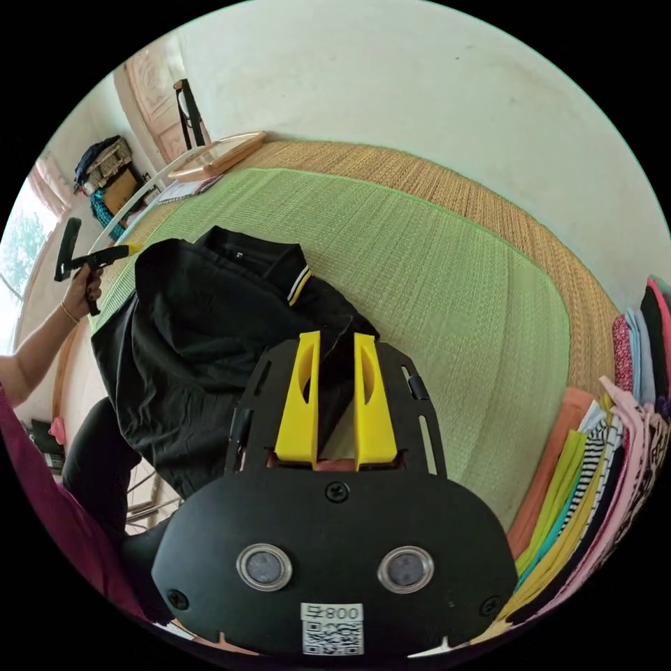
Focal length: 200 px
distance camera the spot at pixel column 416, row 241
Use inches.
13.4 in.
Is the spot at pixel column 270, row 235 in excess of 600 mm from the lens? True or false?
False.
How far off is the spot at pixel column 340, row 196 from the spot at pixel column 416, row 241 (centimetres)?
21.4 cm.
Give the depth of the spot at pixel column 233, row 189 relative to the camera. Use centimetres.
44.7 cm.
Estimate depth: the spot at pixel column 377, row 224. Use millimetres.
359 mm.
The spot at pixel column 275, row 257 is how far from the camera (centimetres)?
32.3 cm.
